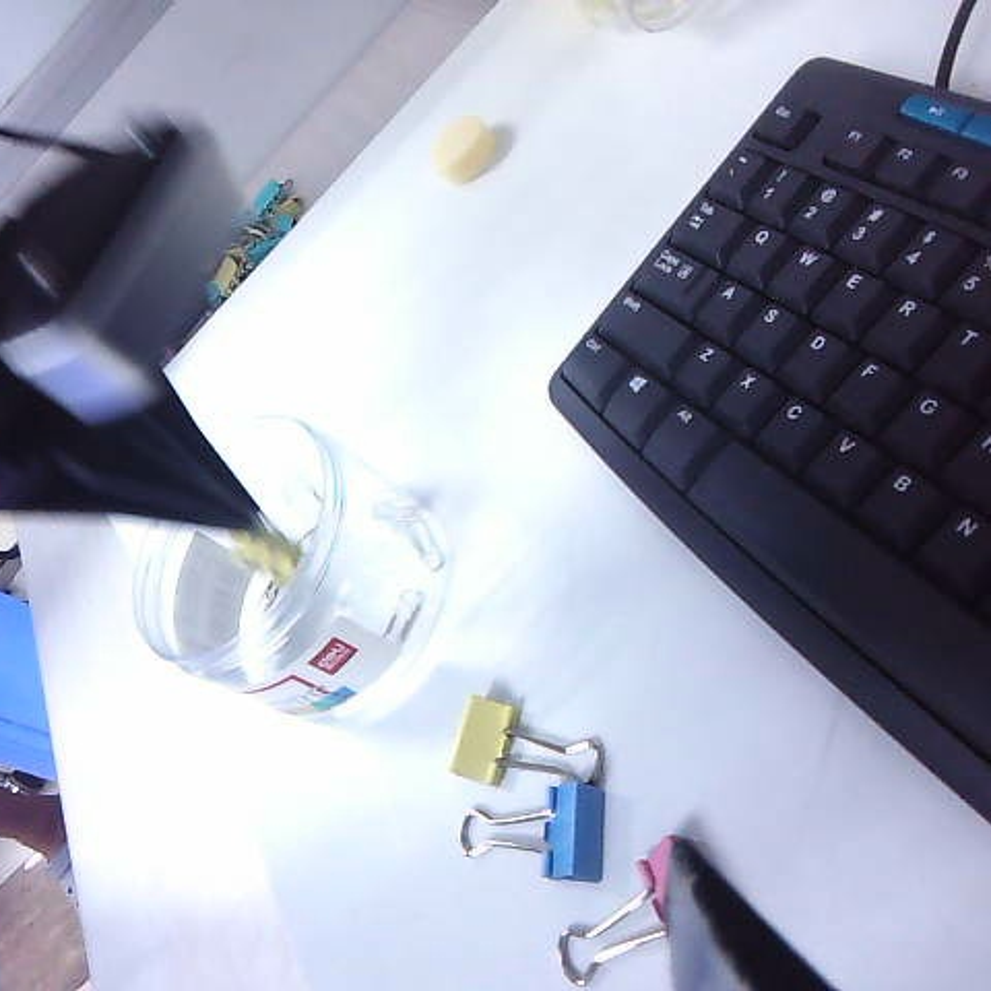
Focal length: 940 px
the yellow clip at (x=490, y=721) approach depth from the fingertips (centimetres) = 15.9
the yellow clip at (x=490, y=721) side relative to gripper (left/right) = right
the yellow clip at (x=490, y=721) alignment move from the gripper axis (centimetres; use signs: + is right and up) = (3.2, -14.0)
